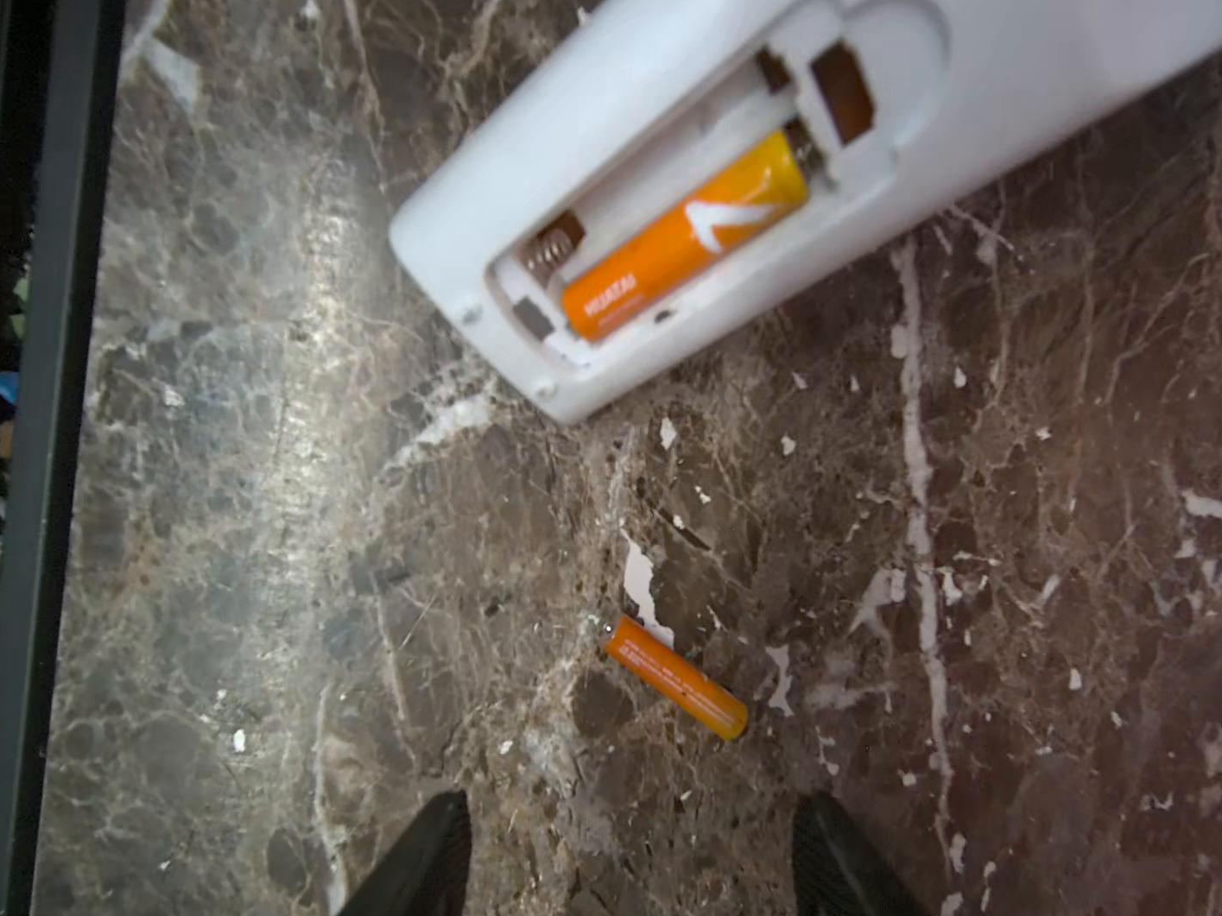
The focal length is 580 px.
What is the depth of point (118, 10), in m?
0.129
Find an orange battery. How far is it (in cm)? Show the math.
Position in the image: (636, 650)
Endpoints: (614, 632), (744, 727)
Apparent span = sqrt((744 - 614)^2 + (727 - 632)^2) = 161 px
Physical span: about 4.2 cm
Depth = focal length * physical span / apparent span = 580 * 4.2 / 161 = 15.1 cm
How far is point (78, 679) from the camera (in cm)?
13.6
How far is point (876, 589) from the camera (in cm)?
16.5
